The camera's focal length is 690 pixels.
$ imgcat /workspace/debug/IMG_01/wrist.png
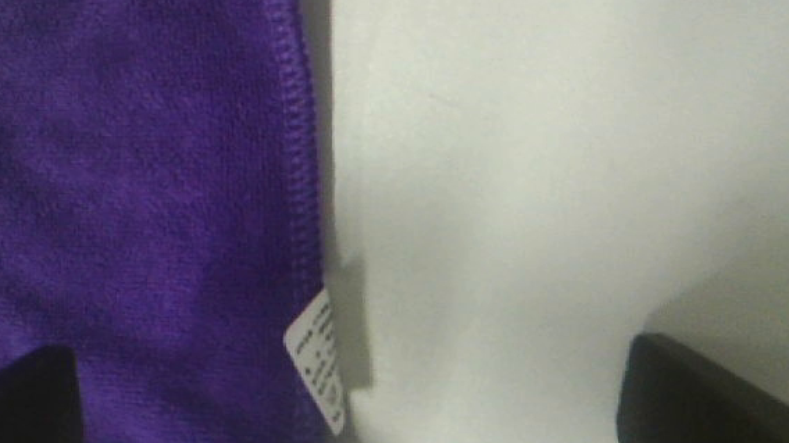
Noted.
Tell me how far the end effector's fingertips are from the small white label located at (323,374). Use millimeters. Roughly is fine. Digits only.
6
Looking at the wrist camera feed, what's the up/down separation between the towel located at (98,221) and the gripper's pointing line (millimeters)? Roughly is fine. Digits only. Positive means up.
21
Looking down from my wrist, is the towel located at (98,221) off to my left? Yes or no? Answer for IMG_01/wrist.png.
yes
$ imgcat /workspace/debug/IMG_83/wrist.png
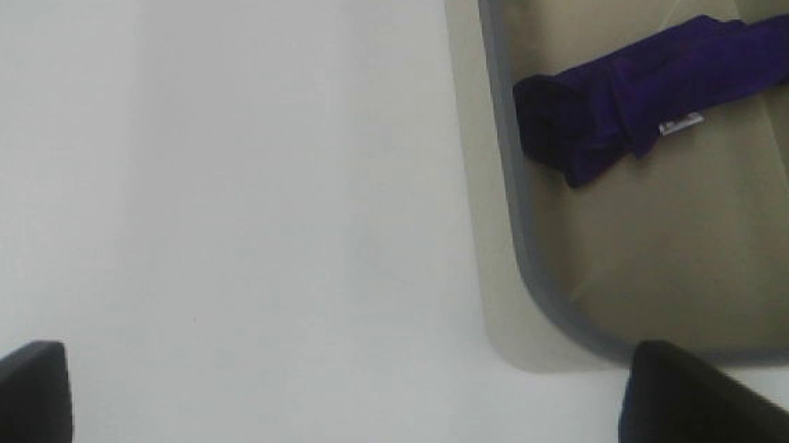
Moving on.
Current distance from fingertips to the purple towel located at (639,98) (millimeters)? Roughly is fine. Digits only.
350
